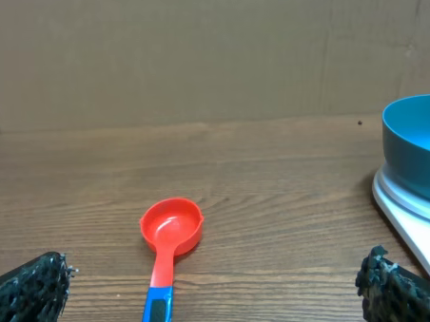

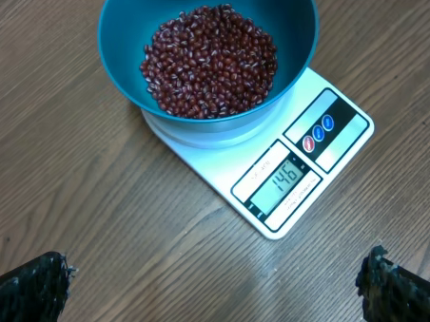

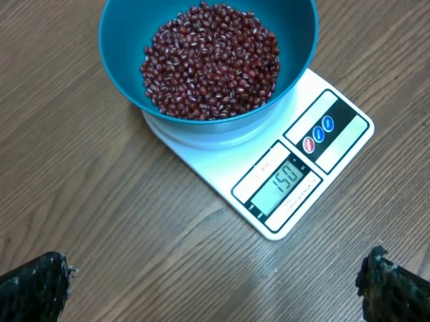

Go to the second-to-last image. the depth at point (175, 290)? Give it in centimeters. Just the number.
27.3
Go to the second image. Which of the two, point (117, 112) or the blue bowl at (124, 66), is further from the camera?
point (117, 112)
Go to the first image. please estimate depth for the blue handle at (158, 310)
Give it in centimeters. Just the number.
25.0
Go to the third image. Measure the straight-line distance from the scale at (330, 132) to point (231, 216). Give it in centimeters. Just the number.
12.2
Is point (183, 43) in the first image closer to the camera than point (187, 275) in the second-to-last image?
no
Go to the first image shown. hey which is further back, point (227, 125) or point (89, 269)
point (227, 125)
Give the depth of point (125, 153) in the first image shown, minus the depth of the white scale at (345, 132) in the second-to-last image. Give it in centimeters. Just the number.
23.7
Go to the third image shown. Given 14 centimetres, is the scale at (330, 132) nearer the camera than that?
no
